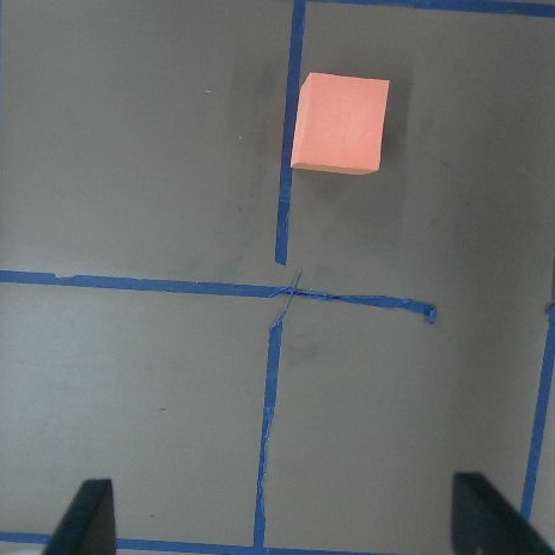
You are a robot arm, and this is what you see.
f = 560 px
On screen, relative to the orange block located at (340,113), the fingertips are lower.
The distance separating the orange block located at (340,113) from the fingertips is 11.9 in.
